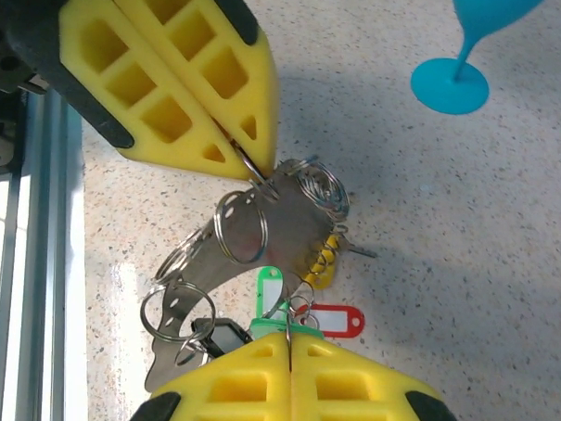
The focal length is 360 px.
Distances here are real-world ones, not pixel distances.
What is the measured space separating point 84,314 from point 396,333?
223 millimetres

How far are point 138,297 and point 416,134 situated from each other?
0.27 metres

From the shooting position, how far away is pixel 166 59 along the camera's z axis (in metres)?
0.09

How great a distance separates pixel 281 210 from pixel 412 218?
0.19m

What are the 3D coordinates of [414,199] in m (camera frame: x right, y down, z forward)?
(0.109, -0.009, 0.295)

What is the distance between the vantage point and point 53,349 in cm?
25.6

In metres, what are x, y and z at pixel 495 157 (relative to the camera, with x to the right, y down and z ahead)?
(0.187, -0.046, 0.312)

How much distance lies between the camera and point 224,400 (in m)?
0.07

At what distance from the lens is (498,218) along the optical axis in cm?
28.5

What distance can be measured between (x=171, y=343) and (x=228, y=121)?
3.53 inches

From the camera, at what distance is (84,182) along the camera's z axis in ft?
1.04

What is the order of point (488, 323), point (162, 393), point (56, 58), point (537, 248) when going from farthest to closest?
point (537, 248)
point (488, 323)
point (56, 58)
point (162, 393)

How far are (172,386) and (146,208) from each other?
0.26 m

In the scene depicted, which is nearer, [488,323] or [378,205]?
[488,323]

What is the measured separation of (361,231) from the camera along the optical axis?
0.28 meters

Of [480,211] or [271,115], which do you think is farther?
[480,211]

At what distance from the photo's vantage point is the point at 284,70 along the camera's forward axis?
0.37 m

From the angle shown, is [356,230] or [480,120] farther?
[480,120]

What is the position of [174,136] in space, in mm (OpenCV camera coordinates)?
(-30, -21, 105)

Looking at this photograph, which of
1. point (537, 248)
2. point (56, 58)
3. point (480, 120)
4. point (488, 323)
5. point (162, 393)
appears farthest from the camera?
point (480, 120)

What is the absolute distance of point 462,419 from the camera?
0.22 metres

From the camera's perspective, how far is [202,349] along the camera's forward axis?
0.14 m

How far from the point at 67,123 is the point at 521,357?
0.43m
